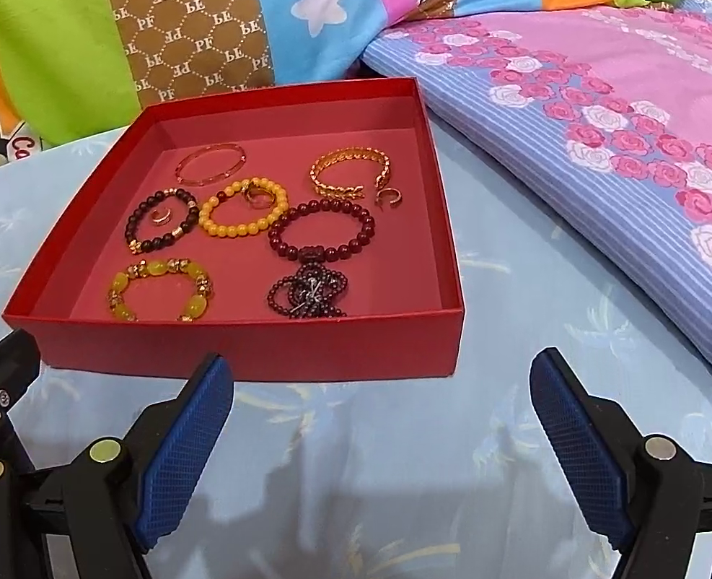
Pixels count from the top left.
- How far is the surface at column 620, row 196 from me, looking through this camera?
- 0.225 m
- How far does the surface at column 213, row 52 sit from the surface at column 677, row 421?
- 0.454 m
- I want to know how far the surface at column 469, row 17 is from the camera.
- 0.453 m
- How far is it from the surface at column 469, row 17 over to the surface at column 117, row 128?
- 0.422 m
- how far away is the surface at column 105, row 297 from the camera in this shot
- 0.258 m
